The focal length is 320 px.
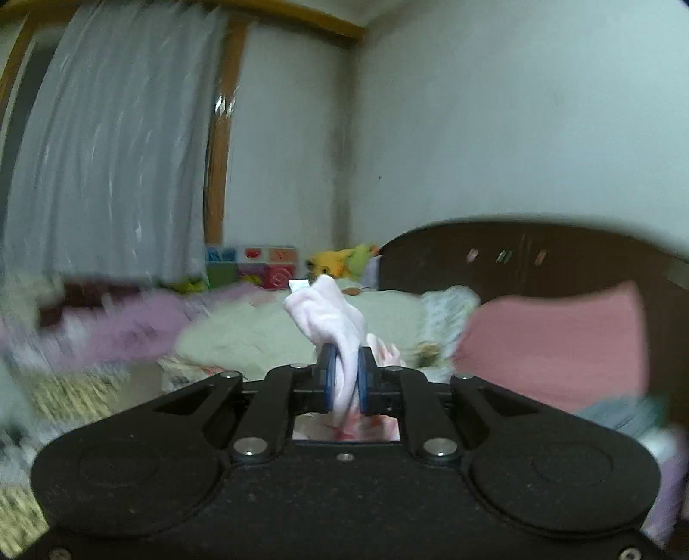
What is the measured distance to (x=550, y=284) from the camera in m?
0.832

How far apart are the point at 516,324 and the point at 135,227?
1.582 m

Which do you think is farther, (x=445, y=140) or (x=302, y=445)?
(x=445, y=140)

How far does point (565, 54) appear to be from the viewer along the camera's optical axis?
0.719m

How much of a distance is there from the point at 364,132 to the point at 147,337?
1519mm

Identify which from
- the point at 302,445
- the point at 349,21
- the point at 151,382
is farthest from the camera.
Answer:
the point at 349,21

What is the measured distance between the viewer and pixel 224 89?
1.443 meters

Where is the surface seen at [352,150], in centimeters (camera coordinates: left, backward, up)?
(-4.0, -180.5, 74.9)

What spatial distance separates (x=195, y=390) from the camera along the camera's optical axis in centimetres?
8.1

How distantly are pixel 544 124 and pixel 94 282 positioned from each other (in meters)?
1.971

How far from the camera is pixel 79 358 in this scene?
83.1cm

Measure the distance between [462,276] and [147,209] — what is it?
55.20 inches

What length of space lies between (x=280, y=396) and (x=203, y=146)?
64.89 inches

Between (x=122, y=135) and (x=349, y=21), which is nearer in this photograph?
(x=122, y=135)

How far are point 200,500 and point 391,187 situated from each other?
1613 mm

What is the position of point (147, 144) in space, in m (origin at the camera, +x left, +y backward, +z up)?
(0.954, -1.229, 0.635)

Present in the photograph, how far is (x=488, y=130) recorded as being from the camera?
3.505 feet

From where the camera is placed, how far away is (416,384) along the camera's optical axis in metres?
0.093

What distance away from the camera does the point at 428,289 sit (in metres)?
1.231

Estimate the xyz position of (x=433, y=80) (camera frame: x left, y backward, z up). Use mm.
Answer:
(-408, -1251, 908)

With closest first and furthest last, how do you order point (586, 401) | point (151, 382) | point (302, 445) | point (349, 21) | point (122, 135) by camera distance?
point (302, 445), point (586, 401), point (151, 382), point (122, 135), point (349, 21)

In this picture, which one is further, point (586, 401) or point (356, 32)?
point (356, 32)

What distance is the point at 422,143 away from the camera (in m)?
1.365
